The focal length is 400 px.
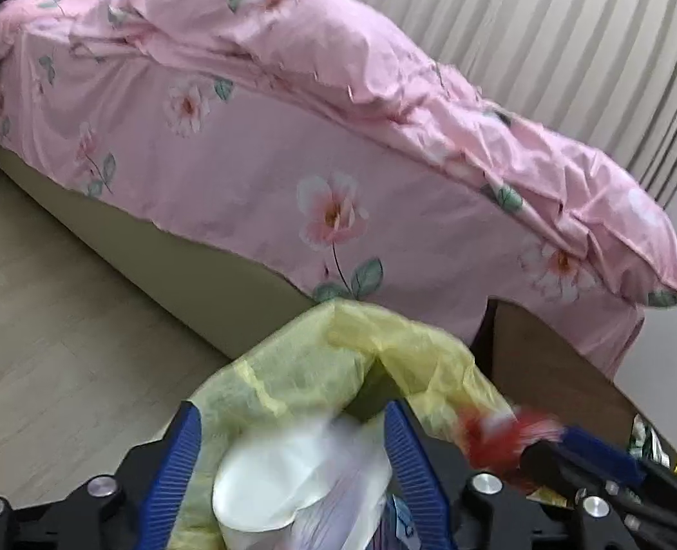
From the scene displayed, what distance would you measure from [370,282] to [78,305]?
68.6 centimetres

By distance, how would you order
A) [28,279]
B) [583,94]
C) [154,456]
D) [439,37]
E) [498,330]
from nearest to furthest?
1. [154,456]
2. [498,330]
3. [28,279]
4. [583,94]
5. [439,37]

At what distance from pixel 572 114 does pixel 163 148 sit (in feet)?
6.792

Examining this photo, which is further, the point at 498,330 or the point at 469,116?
the point at 469,116

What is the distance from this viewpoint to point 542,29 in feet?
5.380

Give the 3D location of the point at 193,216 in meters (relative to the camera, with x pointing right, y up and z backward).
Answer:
(-0.252, 0.108, -0.661)

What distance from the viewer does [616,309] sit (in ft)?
1.429

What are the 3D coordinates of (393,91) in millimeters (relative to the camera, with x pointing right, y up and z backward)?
(70, 221, -438)

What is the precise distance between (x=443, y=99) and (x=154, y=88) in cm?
48.2

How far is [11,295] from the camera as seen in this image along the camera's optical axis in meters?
0.713

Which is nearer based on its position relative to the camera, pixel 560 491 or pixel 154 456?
pixel 154 456

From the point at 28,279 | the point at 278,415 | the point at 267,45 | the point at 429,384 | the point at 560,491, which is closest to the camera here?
the point at 560,491

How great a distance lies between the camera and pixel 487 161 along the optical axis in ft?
1.540

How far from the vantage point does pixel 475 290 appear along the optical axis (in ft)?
1.676

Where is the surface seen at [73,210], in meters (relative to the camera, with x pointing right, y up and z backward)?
(-0.656, 0.179, -0.828)

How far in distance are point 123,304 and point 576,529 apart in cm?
95.9

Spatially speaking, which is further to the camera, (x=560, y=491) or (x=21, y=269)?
(x=21, y=269)

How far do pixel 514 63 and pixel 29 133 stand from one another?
220.3 cm

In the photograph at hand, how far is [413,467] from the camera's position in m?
0.090

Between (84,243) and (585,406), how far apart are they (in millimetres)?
1155

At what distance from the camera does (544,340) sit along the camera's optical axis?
386 millimetres

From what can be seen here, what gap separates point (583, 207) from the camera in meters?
0.438

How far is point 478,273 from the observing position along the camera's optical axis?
1.647ft
